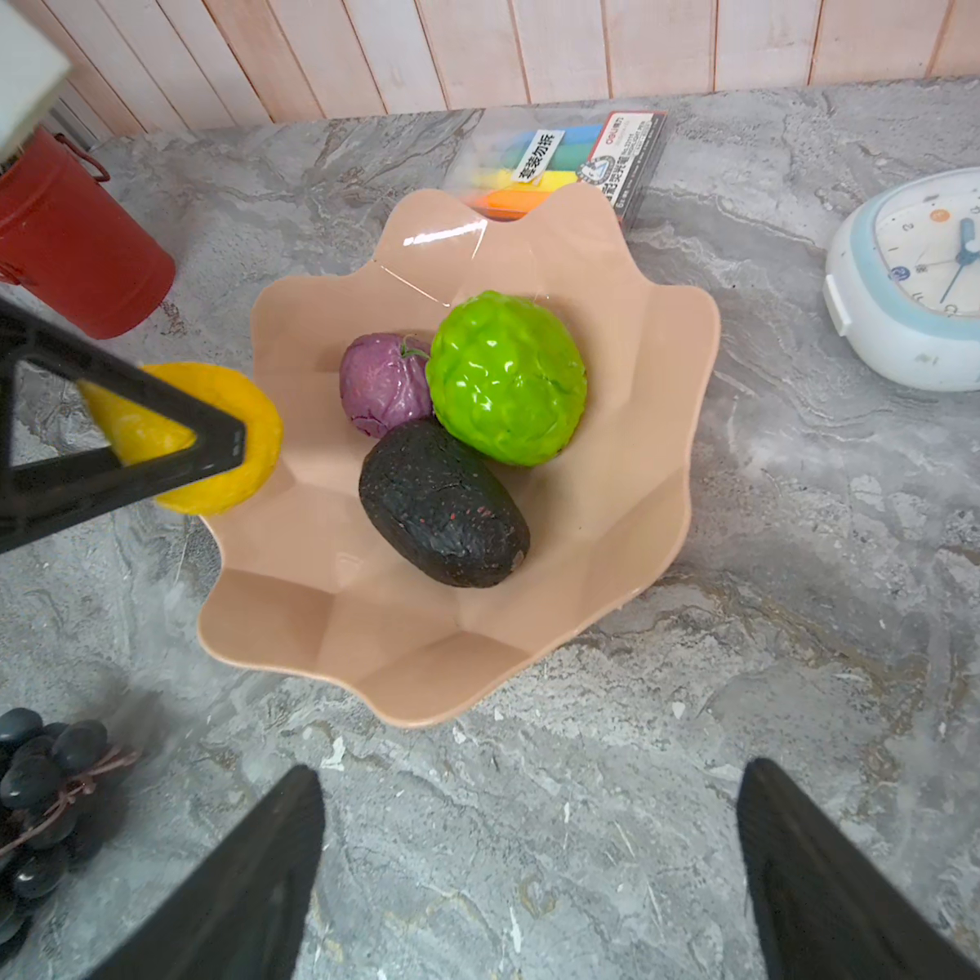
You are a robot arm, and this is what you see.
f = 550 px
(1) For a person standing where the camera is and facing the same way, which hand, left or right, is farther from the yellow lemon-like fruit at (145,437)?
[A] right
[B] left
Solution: A
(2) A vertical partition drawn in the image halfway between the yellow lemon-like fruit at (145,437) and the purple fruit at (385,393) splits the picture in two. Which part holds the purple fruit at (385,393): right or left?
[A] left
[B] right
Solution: B
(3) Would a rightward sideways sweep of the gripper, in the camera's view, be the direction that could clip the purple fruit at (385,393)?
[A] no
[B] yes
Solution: A
